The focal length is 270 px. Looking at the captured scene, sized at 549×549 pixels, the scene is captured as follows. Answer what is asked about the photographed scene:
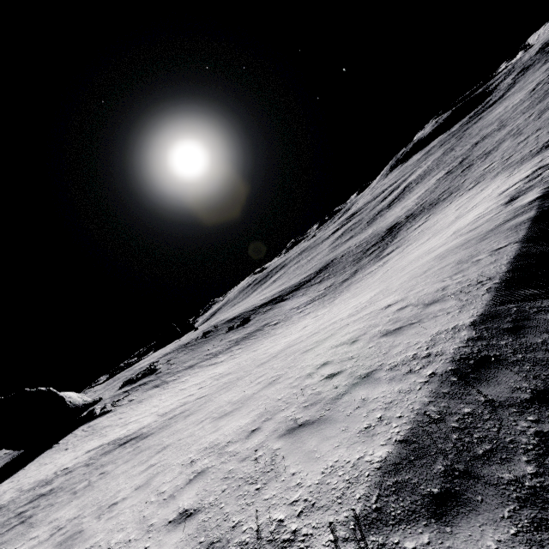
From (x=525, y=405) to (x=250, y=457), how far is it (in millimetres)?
4575

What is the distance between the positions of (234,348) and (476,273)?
83.9 feet

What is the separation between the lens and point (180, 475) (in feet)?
19.9

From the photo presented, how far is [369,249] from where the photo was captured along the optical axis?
42500 mm

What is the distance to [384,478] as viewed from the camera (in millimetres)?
3457

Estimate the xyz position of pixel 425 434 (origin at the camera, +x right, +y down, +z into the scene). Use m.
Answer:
(2.14, 2.26, 3.88)

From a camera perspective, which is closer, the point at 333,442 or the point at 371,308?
the point at 333,442

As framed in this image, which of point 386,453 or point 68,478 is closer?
point 386,453

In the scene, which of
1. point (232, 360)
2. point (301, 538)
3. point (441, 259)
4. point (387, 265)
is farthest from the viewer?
point (387, 265)

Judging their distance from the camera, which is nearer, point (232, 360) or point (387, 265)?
point (232, 360)

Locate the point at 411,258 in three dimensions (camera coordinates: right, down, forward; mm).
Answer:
(10934, -1268, 21938)

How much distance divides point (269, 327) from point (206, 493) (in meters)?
29.2

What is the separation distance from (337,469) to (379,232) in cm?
4771

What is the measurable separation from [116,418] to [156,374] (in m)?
12.8

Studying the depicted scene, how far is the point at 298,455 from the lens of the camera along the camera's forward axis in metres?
4.64

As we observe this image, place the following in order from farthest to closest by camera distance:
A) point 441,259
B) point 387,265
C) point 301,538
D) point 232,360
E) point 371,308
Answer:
point 387,265, point 232,360, point 441,259, point 371,308, point 301,538

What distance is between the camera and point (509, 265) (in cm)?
854

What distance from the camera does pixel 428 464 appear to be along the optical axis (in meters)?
3.47

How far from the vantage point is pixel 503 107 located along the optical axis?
6581 centimetres

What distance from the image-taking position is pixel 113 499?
693cm

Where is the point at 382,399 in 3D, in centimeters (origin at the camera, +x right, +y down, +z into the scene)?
(197, 229, 504)

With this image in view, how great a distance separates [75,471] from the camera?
12.8 meters

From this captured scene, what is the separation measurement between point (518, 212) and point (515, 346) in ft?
43.0
